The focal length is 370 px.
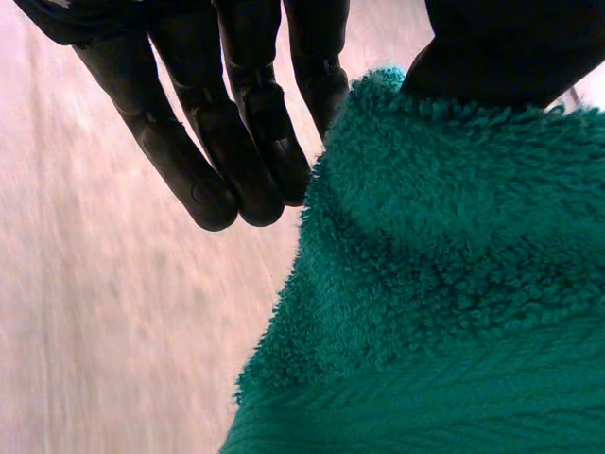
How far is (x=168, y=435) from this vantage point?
529 mm

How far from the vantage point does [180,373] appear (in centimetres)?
55.7

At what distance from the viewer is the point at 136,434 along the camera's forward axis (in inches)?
20.05

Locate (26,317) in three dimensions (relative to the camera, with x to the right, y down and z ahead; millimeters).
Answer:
(-359, 113, 477)

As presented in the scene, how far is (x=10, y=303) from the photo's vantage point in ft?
1.55

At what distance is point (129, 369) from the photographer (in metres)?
0.53

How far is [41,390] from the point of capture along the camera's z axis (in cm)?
46.6

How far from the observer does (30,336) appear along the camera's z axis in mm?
474

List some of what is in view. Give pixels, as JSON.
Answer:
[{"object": "towel", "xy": [444, 285]}]

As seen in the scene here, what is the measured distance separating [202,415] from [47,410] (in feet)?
0.66

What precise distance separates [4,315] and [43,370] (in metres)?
0.09

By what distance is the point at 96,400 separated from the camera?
49.8cm

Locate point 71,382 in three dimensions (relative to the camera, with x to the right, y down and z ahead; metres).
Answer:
(-0.307, 0.202, 0.487)
